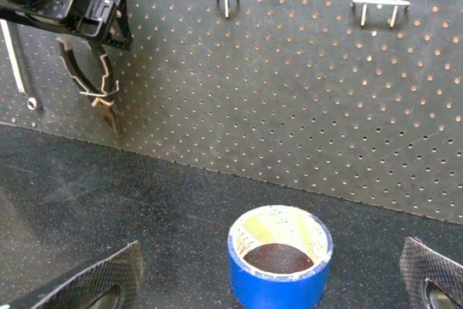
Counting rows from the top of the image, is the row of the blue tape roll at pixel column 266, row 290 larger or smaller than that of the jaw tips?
The row number is larger for the blue tape roll at pixel column 266, row 290.
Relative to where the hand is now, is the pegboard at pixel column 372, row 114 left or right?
I'd say right.
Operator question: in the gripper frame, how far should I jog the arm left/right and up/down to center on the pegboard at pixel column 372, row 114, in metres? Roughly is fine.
Shift 0.11 metres to the right and 0.04 metres down.
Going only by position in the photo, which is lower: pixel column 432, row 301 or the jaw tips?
In the photo, pixel column 432, row 301 appears lower than the jaw tips.
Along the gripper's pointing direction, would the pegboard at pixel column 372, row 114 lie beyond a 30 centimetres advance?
No.
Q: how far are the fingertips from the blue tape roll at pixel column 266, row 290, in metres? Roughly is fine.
Estimated at 0.14 metres.
